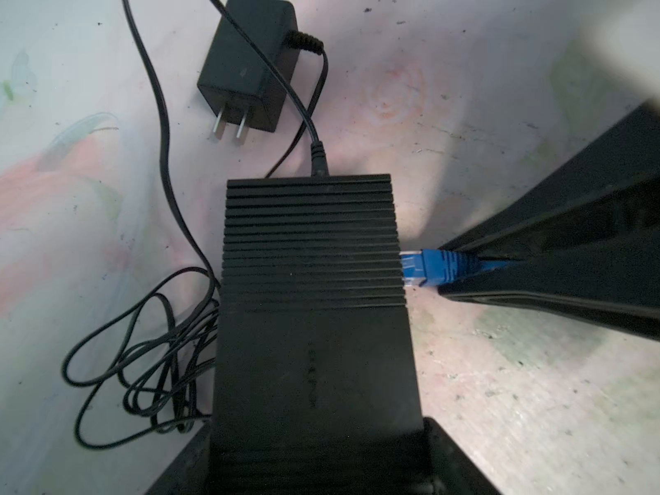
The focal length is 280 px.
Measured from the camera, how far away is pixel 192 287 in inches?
5.45

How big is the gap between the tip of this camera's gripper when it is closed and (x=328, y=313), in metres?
0.037

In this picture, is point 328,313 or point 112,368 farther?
point 112,368

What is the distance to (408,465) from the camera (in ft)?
0.263

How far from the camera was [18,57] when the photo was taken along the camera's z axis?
7.05 inches

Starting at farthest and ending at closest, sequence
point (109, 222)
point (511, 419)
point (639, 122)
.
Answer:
point (109, 222) → point (511, 419) → point (639, 122)

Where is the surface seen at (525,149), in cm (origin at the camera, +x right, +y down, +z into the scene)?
(9.5, -4.4, 14.3)

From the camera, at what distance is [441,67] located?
15.6 centimetres

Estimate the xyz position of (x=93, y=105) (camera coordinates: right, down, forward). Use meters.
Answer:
(-0.142, -0.079, 0.167)

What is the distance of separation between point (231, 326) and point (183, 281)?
6.4 centimetres

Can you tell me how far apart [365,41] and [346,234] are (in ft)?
0.382

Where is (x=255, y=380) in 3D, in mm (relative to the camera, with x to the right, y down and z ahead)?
(-24, 40, 86)

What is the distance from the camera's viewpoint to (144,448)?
123 mm

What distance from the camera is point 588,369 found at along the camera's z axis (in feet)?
0.395

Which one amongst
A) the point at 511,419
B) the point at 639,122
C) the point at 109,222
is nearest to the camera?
the point at 639,122

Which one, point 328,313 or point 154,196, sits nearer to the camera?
point 328,313

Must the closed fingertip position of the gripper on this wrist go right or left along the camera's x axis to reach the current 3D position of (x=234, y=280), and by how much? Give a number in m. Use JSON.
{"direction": "left", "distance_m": 0.030}

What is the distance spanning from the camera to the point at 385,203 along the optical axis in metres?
0.111

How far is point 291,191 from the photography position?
11.2 centimetres

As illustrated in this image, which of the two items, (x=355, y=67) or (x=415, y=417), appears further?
(x=355, y=67)

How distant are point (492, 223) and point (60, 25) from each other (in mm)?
275

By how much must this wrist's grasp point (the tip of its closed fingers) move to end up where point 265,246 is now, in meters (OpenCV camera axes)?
(-0.020, -0.058, 0.014)

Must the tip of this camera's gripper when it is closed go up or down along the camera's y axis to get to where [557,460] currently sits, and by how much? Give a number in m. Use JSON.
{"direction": "down", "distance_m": 0.025}

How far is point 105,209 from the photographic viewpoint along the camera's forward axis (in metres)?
0.152

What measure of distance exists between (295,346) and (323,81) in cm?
13.3

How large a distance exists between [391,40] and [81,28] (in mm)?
193

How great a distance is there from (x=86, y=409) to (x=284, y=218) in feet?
0.451
